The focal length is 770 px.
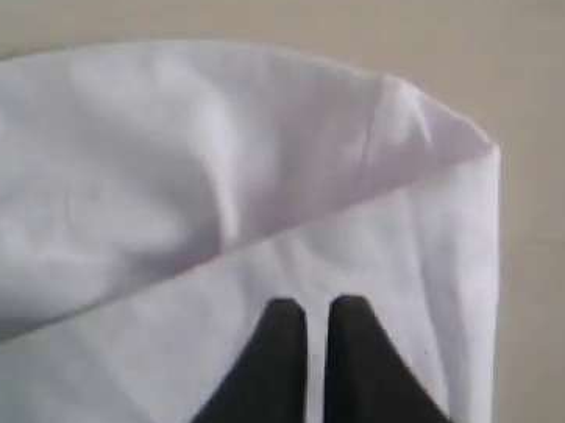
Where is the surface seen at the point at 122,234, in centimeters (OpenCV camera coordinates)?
(-3.6, 0.5, 17.5)

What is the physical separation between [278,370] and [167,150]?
0.295 ft

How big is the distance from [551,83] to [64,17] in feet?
0.378

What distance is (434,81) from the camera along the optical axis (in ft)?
0.539

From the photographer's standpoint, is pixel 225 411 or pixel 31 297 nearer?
pixel 225 411

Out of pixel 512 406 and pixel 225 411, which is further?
pixel 512 406

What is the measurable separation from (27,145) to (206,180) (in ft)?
0.147

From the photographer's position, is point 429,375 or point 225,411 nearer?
point 225,411

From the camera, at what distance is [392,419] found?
8.4 centimetres

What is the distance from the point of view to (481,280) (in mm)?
154

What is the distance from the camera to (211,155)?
170 mm

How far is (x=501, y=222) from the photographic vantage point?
156 millimetres

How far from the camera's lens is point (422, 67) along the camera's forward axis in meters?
0.165

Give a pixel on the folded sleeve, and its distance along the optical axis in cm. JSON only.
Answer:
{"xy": [136, 384], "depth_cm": 17.5}

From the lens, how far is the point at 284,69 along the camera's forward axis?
16.6cm

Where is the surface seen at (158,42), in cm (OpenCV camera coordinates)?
(-2.9, -3.9, 17.6)

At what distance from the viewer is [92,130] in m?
0.178

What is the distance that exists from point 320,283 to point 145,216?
0.043 metres
